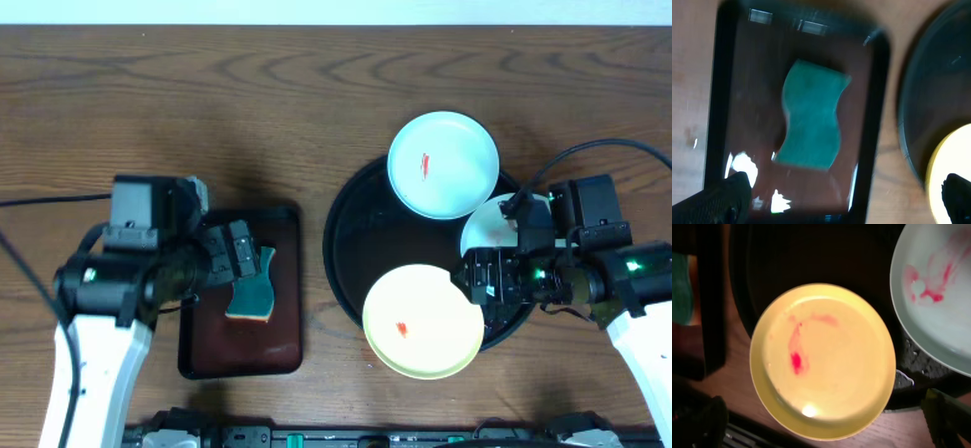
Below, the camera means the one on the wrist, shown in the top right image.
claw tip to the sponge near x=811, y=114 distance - 150 millimetres
